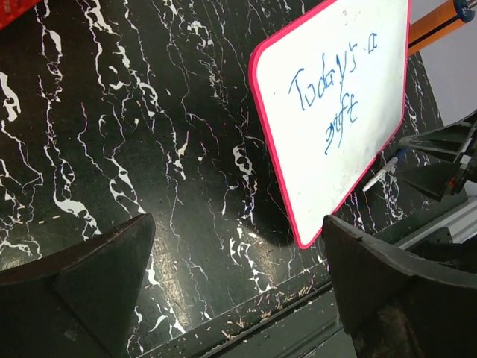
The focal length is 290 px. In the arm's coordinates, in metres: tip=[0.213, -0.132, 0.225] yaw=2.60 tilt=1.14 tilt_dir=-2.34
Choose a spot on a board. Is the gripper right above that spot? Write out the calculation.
Board: at (326, 77)
Spot straight below the gripper: (151, 233)
Offset right in the picture: about 0.152 m
Offset up in the picture: about 0.173 m
Picture right, in the arm's axes = (cos(yaw), sin(yaw)) = (cos(2.60), sin(2.60)) = (-0.857, 0.516)
Picture up, in the arm's axes = (-sin(yaw), cos(yaw)) = (-0.516, -0.857)
Move = offset right * picture right + offset up * picture up = 0.152 * (-0.857, 0.516) + 0.173 * (-0.516, -0.857) = (-0.220, -0.070) m
Goal = tip + move = (0.213, -0.132) + (-0.220, -0.070) = (-0.007, -0.202) m
Length of the move = sqrt((-0.220)^2 + (-0.070)^2) = 0.231 m
Lined up (within 0.02 m)? 0.231 >= 0.02, so no
